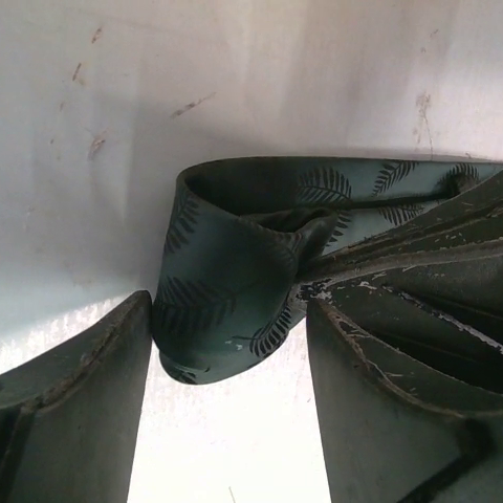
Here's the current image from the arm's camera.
To center the gripper on the fabric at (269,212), go left or right?
Answer: Right
